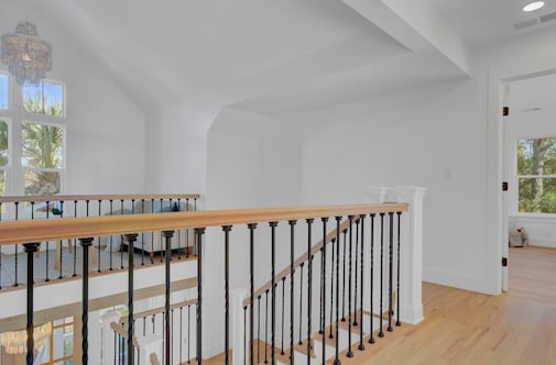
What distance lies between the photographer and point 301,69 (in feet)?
12.9

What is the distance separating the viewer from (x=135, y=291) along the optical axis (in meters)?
4.52

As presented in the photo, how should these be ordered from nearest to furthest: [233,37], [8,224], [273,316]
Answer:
[8,224], [273,316], [233,37]

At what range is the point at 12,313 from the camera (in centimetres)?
363

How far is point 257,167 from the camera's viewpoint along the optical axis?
606 centimetres

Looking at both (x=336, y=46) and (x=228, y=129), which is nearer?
(x=336, y=46)

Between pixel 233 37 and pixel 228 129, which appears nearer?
pixel 233 37

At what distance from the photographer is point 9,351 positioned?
458 centimetres

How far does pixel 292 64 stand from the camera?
13.1 feet

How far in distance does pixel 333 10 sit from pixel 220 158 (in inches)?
120

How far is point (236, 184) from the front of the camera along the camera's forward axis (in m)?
5.78

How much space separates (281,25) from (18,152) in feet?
15.7

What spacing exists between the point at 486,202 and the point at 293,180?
9.05 ft

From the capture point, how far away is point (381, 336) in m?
2.36

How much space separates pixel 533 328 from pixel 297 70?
10.6 feet

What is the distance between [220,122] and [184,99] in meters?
0.89

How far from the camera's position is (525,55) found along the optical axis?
3233 millimetres

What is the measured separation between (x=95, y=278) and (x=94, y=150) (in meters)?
2.98

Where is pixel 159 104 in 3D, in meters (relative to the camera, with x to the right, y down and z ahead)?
(-2.10, -1.37, 6.33)

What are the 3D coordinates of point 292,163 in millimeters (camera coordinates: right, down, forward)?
(231, -299, 5469)

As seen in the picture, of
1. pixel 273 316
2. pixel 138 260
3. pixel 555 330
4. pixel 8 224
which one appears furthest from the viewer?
pixel 138 260

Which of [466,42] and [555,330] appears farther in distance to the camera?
[466,42]

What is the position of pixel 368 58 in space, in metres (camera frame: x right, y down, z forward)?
(0.87, -1.18, 3.35)
